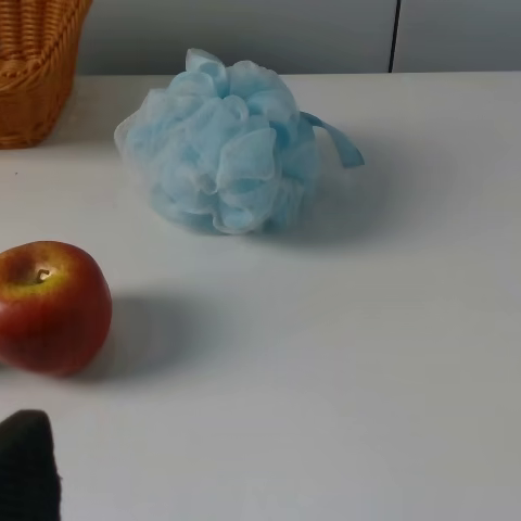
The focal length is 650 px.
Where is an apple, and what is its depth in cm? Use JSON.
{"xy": [41, 295], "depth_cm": 37.0}
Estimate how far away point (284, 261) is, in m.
0.481
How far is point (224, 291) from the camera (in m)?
0.462
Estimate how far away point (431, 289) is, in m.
0.462
